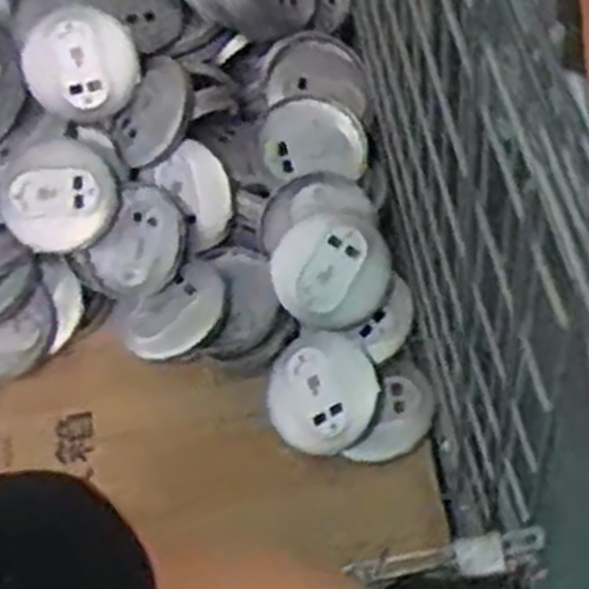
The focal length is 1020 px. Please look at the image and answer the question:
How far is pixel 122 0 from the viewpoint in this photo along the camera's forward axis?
1138 millimetres

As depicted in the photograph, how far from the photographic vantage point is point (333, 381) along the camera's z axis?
110.9 centimetres

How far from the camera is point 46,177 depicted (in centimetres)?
114.5

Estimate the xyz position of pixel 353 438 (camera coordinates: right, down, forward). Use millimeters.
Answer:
(64, 155, 1105)

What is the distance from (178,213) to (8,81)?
23.4cm

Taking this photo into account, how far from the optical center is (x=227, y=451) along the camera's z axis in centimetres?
114.1

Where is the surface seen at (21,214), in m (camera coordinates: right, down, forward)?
(-0.299, -0.087, 1.140)

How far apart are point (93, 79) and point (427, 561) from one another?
2.202 ft

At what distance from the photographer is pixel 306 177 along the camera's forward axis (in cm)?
112.9

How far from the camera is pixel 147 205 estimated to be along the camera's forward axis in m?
1.14

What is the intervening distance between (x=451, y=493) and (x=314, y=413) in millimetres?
172

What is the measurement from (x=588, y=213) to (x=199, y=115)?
0.83 meters

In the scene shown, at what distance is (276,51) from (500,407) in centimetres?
65.4

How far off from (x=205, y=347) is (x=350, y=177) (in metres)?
0.26

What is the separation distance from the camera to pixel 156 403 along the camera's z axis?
116.0 cm

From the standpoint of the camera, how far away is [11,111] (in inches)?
45.45

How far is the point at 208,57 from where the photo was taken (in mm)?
1199

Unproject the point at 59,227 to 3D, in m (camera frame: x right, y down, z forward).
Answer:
(-0.257, -0.074, 1.138)
